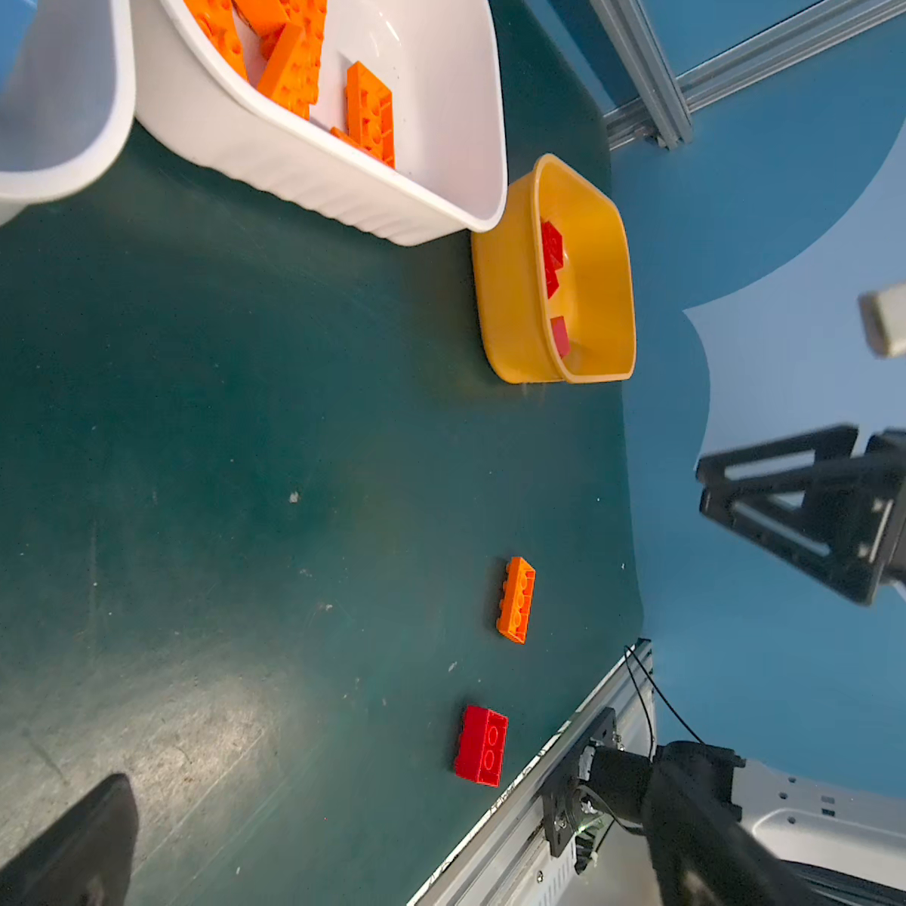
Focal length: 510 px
Sideways move to line up with the white rounded plastic tub at <423, 42>, please. (Unit: centimeters) Just the number. Use signs: + is right.
Answer: 2.1
How far is it, along the gripper's heading, from the fingertips to the white rounded plastic tub at <423, 42> (centimeters)? Just the number.
Answer: 36.2
